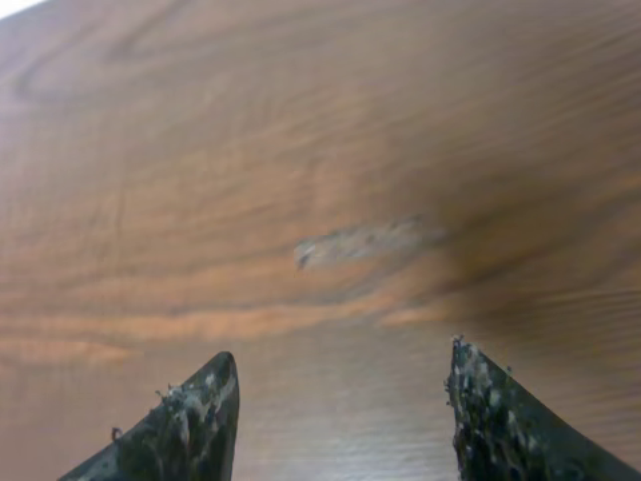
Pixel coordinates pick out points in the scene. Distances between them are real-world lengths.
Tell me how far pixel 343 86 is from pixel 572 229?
155mm

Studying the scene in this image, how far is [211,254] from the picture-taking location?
0.263 metres

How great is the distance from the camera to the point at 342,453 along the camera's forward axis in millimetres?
203

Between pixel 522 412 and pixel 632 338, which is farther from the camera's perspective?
pixel 632 338

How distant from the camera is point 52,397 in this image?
269 mm

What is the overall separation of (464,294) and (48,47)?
414 millimetres

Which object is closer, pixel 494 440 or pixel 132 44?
pixel 494 440

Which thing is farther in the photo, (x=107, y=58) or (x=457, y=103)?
(x=107, y=58)

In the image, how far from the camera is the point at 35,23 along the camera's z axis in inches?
16.21

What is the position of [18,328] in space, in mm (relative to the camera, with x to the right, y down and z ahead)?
(-204, 59, 296)

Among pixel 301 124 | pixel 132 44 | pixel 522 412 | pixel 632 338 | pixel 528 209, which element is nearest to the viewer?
pixel 522 412

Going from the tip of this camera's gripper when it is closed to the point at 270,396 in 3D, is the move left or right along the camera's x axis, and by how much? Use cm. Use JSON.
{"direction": "left", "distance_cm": 2.8}

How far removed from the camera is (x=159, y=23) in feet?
1.150

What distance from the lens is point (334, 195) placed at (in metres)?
0.248

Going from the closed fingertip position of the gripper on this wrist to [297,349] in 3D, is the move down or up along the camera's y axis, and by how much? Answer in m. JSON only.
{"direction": "down", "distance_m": 0.022}

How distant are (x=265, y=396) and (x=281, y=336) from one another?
1.23 inches

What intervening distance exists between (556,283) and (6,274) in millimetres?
357

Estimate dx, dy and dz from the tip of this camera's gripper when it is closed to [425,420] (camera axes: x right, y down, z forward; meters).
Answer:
(0.045, 0.047, 0.101)

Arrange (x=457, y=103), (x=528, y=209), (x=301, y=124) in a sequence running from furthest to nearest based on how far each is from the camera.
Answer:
1. (x=301, y=124)
2. (x=457, y=103)
3. (x=528, y=209)

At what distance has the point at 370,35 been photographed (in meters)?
0.276

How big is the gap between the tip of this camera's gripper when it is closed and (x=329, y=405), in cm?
12.6

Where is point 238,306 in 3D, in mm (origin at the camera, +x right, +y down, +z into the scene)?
(-46, 37, 246)

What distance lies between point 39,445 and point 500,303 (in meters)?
0.275

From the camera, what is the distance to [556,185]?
208 millimetres

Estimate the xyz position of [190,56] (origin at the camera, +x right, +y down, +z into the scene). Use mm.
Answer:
(-97, -138, 326)

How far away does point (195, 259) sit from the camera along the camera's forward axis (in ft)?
0.872

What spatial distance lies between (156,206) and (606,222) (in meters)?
0.259
